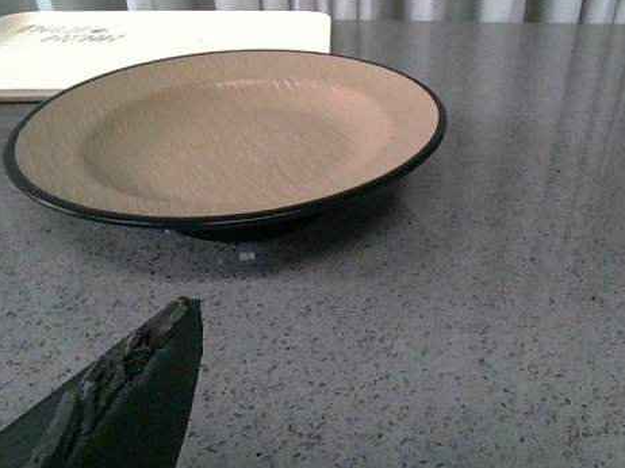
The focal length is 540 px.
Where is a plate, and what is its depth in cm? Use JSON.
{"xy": [200, 145], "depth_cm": 31.6}
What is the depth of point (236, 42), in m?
0.574
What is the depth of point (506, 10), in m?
0.697
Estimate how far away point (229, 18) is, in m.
0.659
